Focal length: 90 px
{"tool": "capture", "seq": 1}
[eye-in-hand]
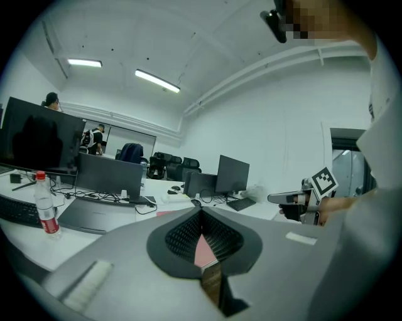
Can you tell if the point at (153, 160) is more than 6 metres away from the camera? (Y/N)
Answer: N
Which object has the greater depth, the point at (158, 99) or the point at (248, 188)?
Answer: The point at (158, 99)
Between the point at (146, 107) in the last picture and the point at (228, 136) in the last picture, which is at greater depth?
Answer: The point at (146, 107) in the last picture
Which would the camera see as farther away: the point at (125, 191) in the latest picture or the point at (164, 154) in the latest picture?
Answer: The point at (164, 154) in the latest picture
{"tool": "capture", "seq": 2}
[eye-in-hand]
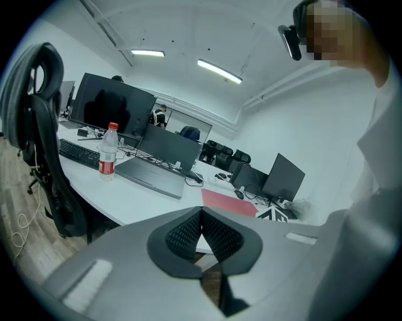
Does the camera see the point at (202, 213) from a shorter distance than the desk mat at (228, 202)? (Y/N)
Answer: Y
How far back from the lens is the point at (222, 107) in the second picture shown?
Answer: About 3.14 metres
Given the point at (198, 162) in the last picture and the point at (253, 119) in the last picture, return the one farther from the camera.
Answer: The point at (253, 119) in the last picture
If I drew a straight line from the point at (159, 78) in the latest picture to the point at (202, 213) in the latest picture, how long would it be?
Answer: About 4.42 metres
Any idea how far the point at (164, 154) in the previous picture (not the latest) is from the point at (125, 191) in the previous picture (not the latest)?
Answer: About 2.33 metres
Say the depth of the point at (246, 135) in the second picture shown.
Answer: About 2.87 metres
